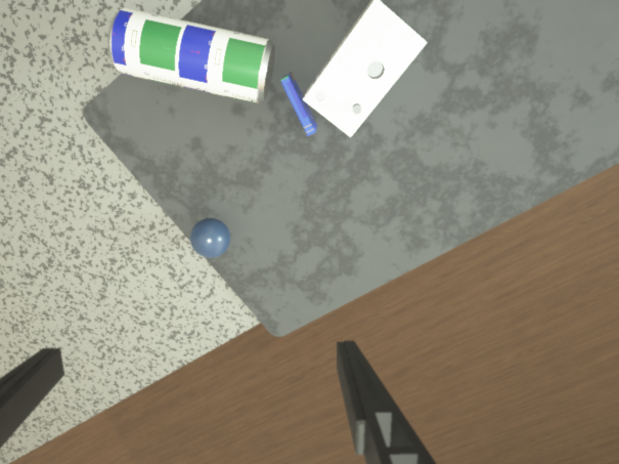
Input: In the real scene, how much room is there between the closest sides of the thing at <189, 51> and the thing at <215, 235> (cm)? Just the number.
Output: 13
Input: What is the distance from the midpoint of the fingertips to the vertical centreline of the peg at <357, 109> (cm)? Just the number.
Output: 5
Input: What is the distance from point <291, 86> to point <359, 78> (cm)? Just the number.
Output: 7
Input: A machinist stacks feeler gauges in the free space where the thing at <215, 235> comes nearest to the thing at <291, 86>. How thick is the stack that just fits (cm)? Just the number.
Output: 13
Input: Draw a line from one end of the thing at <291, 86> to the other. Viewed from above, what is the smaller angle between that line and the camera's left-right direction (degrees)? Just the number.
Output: 64
